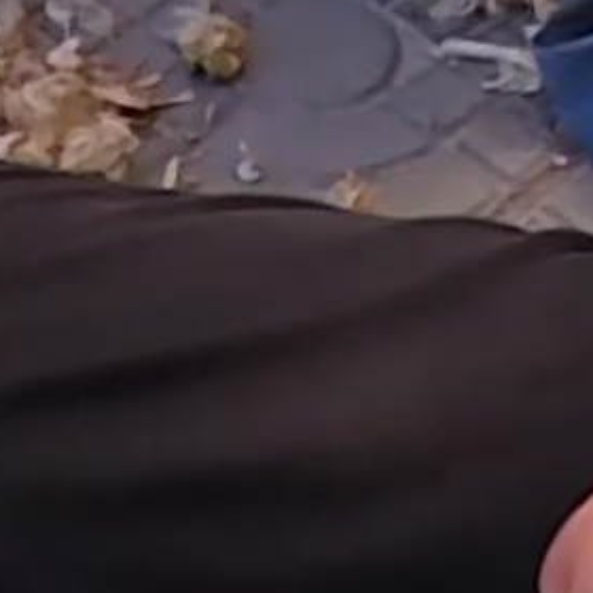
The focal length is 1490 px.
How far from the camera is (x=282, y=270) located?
0.300m

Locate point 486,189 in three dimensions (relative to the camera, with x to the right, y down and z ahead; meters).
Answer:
(0.098, -0.055, 0.772)

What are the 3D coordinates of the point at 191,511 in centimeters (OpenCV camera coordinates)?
(-1.9, 3.9, 27.7)

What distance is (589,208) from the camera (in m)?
0.761

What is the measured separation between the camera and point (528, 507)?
0.951 feet

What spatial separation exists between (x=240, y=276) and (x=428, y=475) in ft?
0.173

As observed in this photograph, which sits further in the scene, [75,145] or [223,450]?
[75,145]

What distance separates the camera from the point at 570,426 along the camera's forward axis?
0.962 feet

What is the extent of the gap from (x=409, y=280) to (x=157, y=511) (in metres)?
0.069

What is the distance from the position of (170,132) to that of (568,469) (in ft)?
1.727

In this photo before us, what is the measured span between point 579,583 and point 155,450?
0.082 metres

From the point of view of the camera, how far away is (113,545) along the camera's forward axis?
274 mm

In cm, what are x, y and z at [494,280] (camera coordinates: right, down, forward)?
(4.0, -0.3, 30.6)

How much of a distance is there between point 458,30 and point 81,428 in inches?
23.35

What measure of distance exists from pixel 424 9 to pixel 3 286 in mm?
589

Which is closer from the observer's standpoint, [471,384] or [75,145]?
[471,384]

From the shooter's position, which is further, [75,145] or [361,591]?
[75,145]

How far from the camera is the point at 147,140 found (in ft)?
2.566

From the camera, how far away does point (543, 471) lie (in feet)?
0.953

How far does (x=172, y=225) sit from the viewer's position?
0.988ft

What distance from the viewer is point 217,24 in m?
0.799
